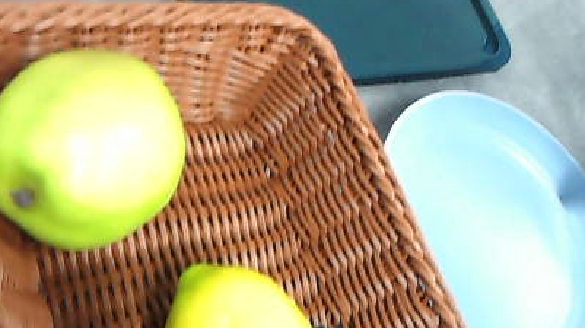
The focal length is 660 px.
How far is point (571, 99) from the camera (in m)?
0.557
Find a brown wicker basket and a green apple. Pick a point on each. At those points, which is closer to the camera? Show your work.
Brown wicker basket: at (289, 193), depth ≈ 35.1 cm
Green apple: at (80, 137), depth ≈ 23.2 cm
Compare the depths: 23.2 < 35.1
Answer: green apple
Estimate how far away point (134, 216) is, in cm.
25.5
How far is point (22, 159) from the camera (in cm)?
22.8
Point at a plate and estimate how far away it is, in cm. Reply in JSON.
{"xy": [531, 261], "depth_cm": 44.9}
